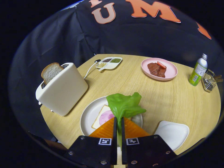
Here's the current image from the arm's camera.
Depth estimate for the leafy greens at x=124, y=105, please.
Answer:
approx. 15.2cm
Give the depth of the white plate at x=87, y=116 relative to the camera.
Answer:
approx. 23.6cm
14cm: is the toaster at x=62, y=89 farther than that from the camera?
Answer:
yes
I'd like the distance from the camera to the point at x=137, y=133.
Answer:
approx. 7.9cm
